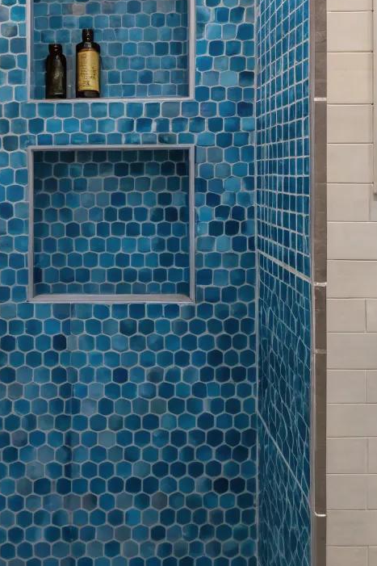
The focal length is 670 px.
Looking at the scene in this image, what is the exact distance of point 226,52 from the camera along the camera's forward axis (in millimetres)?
1798

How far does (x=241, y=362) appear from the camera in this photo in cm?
193

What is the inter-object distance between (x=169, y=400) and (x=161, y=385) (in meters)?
0.05

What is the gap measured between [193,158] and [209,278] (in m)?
0.34

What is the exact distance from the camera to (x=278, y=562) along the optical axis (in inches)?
67.7

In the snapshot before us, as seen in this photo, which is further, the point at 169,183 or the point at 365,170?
the point at 169,183

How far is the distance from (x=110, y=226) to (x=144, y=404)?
20.0 inches

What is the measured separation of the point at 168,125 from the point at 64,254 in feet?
1.60

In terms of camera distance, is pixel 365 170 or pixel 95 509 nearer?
pixel 365 170

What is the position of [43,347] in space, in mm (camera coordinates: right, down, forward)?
(-407, 176, 1866)

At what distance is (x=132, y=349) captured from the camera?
6.20 feet

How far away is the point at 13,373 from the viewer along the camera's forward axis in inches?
73.3

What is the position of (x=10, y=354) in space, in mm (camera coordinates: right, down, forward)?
(-498, 194, 1857)

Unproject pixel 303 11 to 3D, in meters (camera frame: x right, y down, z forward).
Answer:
(0.23, -0.55, 1.33)

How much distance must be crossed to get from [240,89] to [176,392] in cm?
86

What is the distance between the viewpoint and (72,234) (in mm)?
1936

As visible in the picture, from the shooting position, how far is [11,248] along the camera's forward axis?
182cm

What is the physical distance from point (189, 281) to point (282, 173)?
0.51 m

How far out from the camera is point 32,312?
1847mm

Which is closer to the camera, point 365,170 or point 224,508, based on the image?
point 365,170

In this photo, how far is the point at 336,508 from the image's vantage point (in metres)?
1.39
